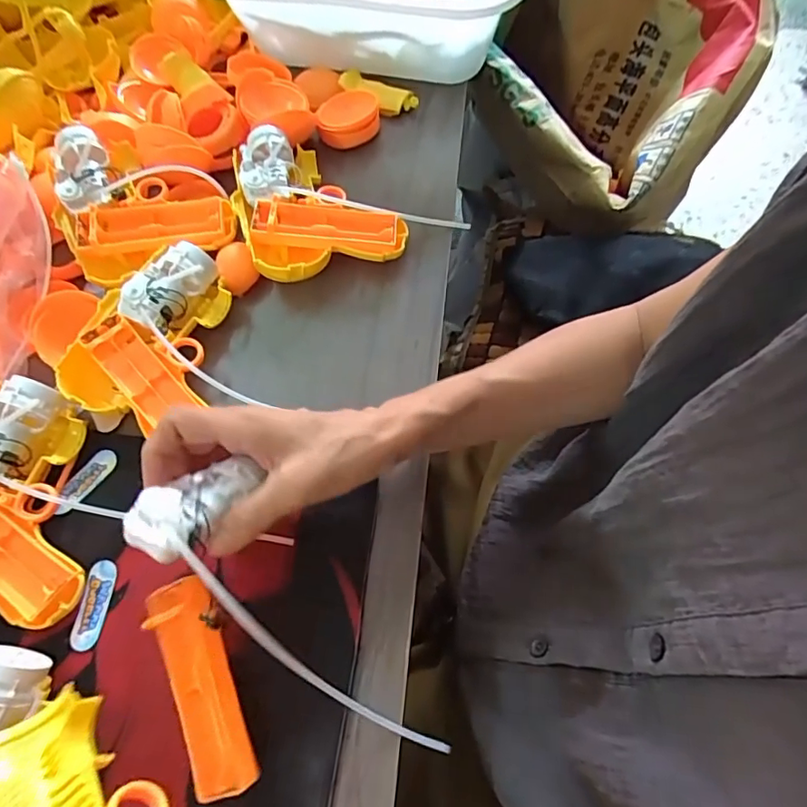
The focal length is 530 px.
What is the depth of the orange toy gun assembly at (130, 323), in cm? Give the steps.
Edges: (190, 242), (78, 402)
True size ≈ 14.0 cm
Apparent size = √((190 − 78)² + (402 − 242)²) = 195 px
Distance from the camera = focal length × true size / apparent size = 530 × 14.0 / 195 = 38.1 cm
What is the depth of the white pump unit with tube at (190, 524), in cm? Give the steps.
Edges: (133, 502), (449, 750)
True size ≈ 21.7 cm
Apparent size = √((449 − 133)² + (750 − 502)²) = 402 px
Distance from the camera = focal length × true size / apparent size = 530 × 21.7 / 402 = 28.6 cm
